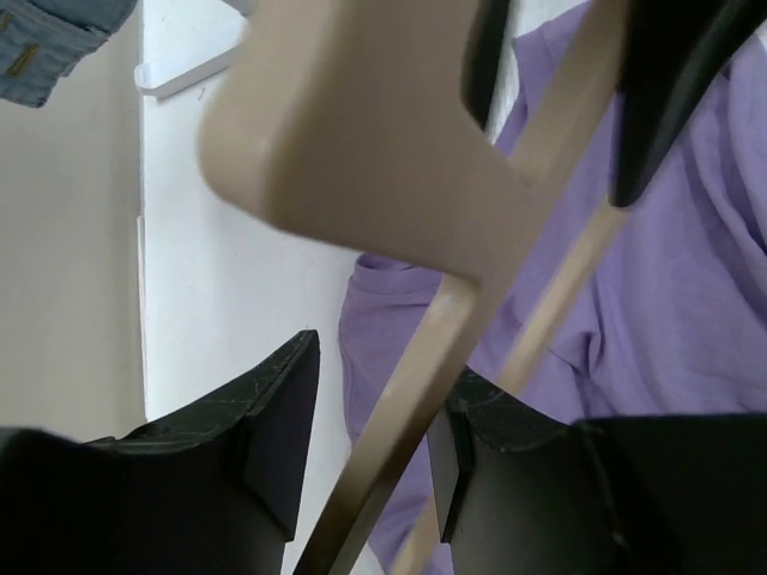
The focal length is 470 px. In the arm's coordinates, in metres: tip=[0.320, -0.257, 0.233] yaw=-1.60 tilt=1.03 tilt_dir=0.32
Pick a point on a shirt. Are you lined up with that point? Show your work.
Shirt: at (664, 332)
Spot straight below the gripper: (520, 330)
Offset right in the picture ≈ 0.085 m
Offset up in the picture ≈ -0.001 m
Picture right, in the arm's axes = (cos(yaw), sin(yaw)) = (cos(-1.60), sin(-1.60)) = (-0.029, -1.000)
Picture up, in the arm's axes = (-sin(yaw), cos(yaw)) = (1.000, -0.029)
Move = offset right × picture right + offset up × picture up = 0.085 × (-0.029, -1.000) + (-0.001) × (1.000, -0.029) = (-0.003, -0.085) m
Goal = tip + move = (0.320, -0.257) + (-0.003, -0.085) = (0.317, -0.342) m
Length of the move = √((-0.003)² + (-0.085)²) = 0.085 m
Lined up (within 0.02 m)? 0.085 ≥ 0.02, so no
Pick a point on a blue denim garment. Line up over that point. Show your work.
Blue denim garment: at (46, 35)
Spot straight below the gripper: (520, 330)
Offset right in the picture ≈ -0.196 m
Offset up in the picture ≈ 0.159 m
Picture right, in the arm's axes = (cos(yaw), sin(yaw)) = (cos(-1.60), sin(-1.60)) = (-0.029, -1.000)
Picture up, in the arm's axes = (-sin(yaw), cos(yaw)) = (1.000, -0.029)
Move = offset right × picture right + offset up × picture up = -0.196 × (-0.029, -1.000) + 0.159 × (1.000, -0.029) = (0.165, 0.191) m
Goal = tip + move = (0.320, -0.257) + (0.165, 0.191) = (0.485, -0.066) m
Length of the move = √(0.165² + 0.191²) = 0.252 m
Lined up already (within 0.02 m)? 0.252 ≥ 0.02, so no
